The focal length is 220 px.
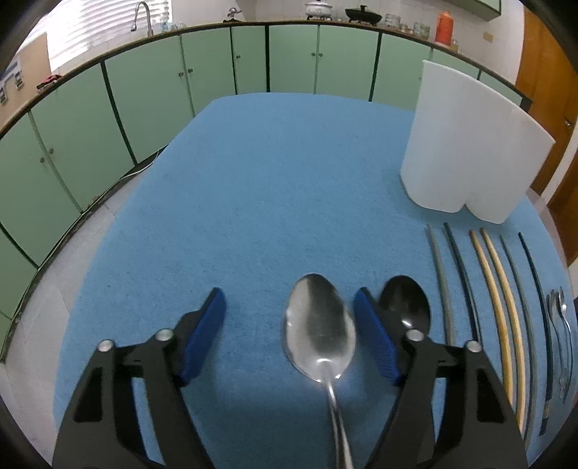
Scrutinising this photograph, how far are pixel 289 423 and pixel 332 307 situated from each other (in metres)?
0.07

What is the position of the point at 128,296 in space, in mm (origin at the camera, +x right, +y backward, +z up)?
(-111, -118, -41)

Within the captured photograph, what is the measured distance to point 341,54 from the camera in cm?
120.1

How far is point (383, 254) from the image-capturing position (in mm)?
142

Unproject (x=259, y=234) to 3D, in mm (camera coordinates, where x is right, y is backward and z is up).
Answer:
(-21, -151, 2)

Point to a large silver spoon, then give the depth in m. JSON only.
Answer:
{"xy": [320, 334], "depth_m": 0.097}

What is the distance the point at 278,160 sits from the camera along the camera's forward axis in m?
0.21

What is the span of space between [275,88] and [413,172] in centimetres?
203.6

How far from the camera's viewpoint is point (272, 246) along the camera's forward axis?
145 mm

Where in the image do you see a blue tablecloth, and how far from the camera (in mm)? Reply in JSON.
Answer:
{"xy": [253, 202], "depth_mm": 170}

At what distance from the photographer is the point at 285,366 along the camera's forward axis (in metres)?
0.10

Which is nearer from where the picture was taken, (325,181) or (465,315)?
(465,315)

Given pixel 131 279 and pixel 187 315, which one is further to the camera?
pixel 131 279

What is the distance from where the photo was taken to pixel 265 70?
156.6 centimetres

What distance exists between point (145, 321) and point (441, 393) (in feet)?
0.60

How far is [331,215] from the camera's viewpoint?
162mm

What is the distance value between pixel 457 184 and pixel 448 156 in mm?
32

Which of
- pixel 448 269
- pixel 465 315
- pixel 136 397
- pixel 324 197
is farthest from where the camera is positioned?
pixel 324 197

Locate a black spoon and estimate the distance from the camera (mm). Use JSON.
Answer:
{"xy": [406, 307], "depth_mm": 101}

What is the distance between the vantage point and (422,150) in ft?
0.48
